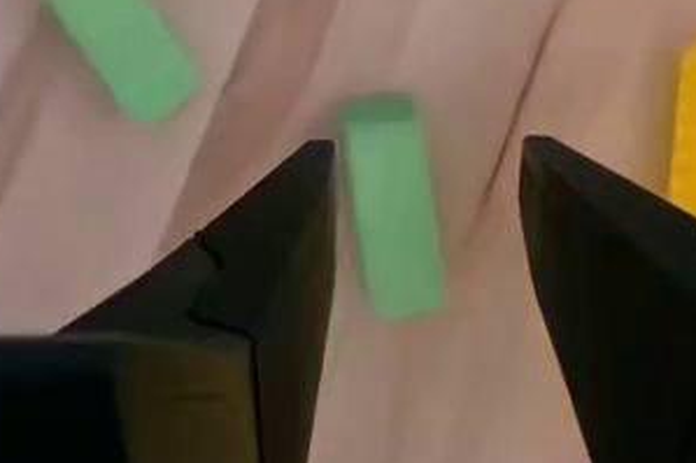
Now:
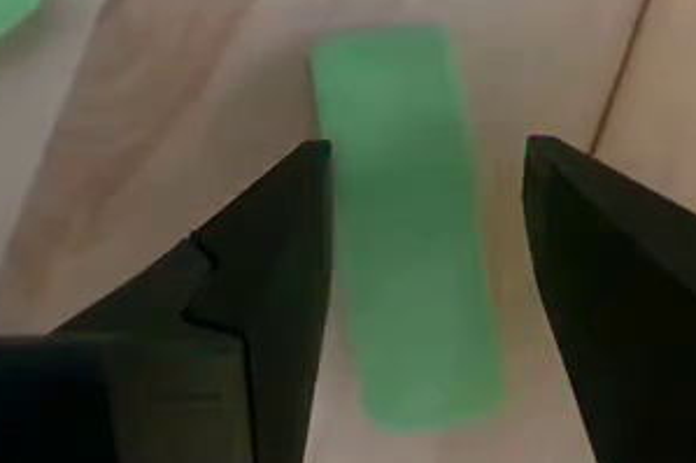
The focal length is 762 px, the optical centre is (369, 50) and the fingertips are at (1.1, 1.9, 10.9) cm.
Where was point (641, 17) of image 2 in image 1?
[526, 90]
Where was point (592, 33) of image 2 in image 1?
[498, 101]
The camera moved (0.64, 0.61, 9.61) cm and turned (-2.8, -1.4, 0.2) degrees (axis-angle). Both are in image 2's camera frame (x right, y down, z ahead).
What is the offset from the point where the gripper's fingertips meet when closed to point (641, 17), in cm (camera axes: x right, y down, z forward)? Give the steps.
Match in image 1: (526, 90)
Lens distortion: small
Corrected for the turn = (526, 90) rotated by (2.8, 1.4, -0.2) degrees = (545, 52)
Disparity in x = 545 - 641 = -96 px
Pixels from centre = 545 - 369 = 176 px
Depth = (focal length × move right - pixels from centre × move ahead) / disparity = (762 × 0.64 - 176 × 9.61) / (-96) = (487.68 - 1691.36) / (-96) = -1203.68 / (-96) = 12.5 cm
Right of the camera = (x - centre x) × depth / focal length = (641 - 369) × 12.5 / 762 = 4.5 cm
Down from the camera = (y - centre y) × depth / focal length = (17 - 50) × 12.5 / 762 = -0.5 cm
Offset = (right, down, depth) - fingertips = (4.5, -0.5, 12.5) - (1.1, 1.9, 10.9) = (3.4, -2.4, 1.6) cm
Would closing now pinch that exact spot? no
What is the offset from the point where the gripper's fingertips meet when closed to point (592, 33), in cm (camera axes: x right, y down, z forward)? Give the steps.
Match in image 1: (498, 101)
Lens distortion: small
Corrected for the turn = (498, 101) rotated by (2.8, 1.4, -0.2) degrees = (517, 63)
Disparity in x = 517 - 592 = -75 px
Pixels from centre = 517 - 369 = 148 px
Depth = (focal length × move right - pixels from centre × move ahead) / disparity = (762 × 0.64 - 148 × 9.61) / (-75) = (487.68 - 1422.28) / (-75) = -934.6 / (-75) = 12.5 cm
Right of the camera = (x - centre x) × depth / focal length = (592 - 369) × 12.5 / 762 = 3.7 cm
Down from the camera = (y - centre y) × depth / focal length = (33 - 50) × 12.5 / 762 = -0.3 cm
Offset = (right, down, depth) - fingertips = (3.7, -0.3, 12.5) - (1.1, 1.9, 10.9) = (2.6, -2.2, 1.6) cm
Would closing now pinch that exact spot? no
